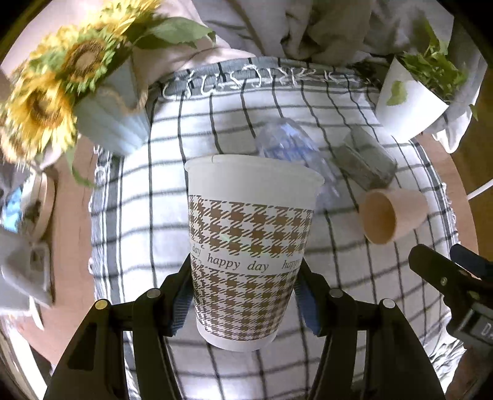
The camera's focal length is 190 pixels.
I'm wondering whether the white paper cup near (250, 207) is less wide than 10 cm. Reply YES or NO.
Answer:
YES
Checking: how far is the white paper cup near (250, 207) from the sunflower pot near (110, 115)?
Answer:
25.9 cm
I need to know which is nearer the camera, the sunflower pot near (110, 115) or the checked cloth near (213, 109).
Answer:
the sunflower pot
